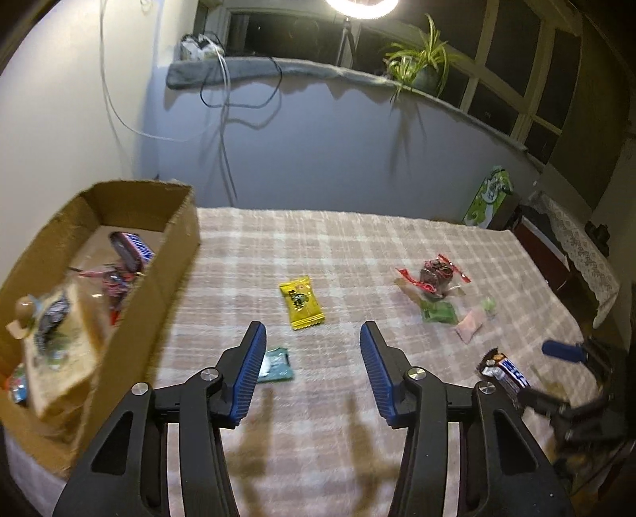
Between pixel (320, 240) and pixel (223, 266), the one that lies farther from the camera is pixel (320, 240).
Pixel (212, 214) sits eleven inches from the camera.
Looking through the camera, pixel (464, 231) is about fourteen inches away.
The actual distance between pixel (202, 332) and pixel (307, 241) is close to six inches.
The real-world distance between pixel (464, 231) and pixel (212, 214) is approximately fifteen inches.
